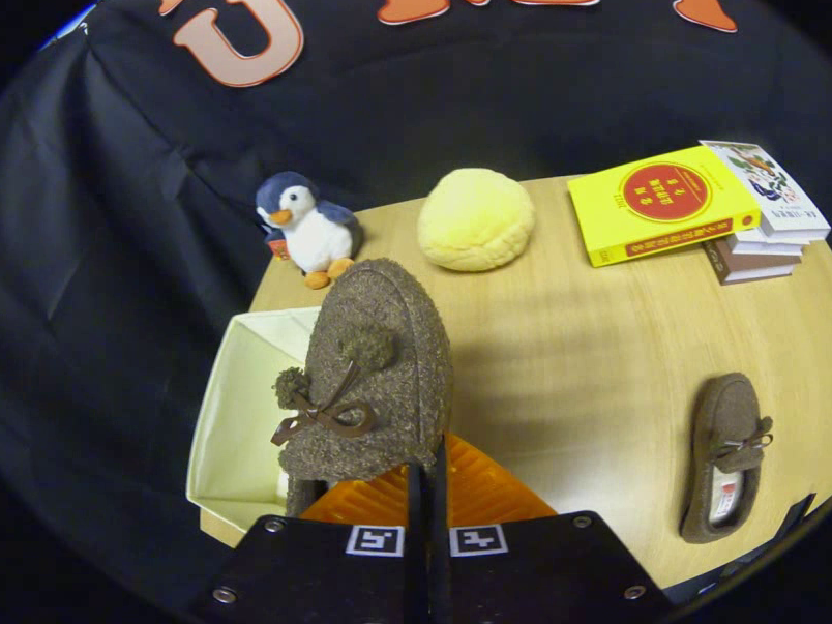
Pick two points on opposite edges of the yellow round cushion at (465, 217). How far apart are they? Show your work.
True size ≈ 15.8 cm
Edge pixels: (423, 203), (528, 238)
Size in the image = sqrt((528 - 423)^2 + (238 - 203)^2) = 111 px
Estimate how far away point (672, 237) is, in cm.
36.0
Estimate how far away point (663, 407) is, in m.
0.304
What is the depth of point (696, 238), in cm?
34.8
